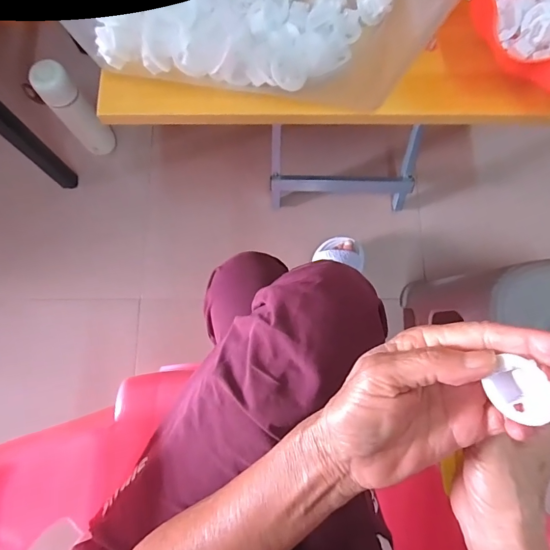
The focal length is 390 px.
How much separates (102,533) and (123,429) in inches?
5.33

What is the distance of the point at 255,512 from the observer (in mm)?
231

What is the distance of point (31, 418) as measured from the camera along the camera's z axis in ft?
3.852

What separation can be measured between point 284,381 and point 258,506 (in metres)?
0.088

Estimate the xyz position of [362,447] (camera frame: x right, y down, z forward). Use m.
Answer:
(0.046, 0.091, 0.206)

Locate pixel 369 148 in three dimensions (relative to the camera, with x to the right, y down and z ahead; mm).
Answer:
(217, -293, 901)

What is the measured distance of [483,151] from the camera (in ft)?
2.827

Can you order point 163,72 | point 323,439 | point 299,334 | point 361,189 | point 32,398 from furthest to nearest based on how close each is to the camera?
point 32,398
point 361,189
point 163,72
point 299,334
point 323,439

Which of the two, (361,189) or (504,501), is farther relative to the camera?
(361,189)

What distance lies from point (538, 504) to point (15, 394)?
1358 mm

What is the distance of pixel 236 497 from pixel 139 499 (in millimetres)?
151

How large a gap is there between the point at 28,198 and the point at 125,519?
1.408 metres

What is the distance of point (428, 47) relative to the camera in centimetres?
36.5

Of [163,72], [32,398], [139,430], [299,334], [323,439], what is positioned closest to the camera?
[323,439]

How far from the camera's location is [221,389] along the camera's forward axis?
1.034ft

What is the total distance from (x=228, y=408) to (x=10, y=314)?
3.821ft

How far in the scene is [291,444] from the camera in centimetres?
23.2

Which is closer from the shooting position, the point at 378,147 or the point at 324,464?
the point at 324,464

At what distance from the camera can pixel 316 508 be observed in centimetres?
22.9

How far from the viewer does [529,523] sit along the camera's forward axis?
22.0 cm

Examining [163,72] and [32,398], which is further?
[32,398]

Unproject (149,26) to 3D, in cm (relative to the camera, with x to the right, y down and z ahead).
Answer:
(-10.0, -19.9, 31.3)

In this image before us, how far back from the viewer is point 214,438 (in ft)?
1.010
